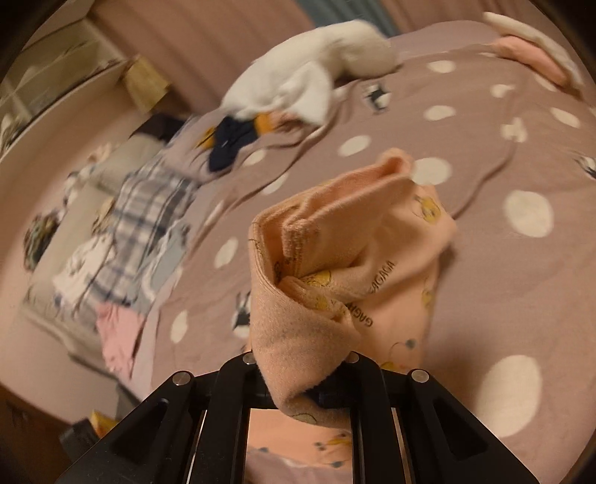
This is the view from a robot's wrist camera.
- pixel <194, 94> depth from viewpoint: 113.5 cm
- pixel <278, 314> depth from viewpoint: 6.8 cm
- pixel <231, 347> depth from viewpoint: 28.6 cm
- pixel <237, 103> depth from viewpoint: 60.3 cm
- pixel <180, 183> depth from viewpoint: 80.7 cm
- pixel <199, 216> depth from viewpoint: 66.4 cm
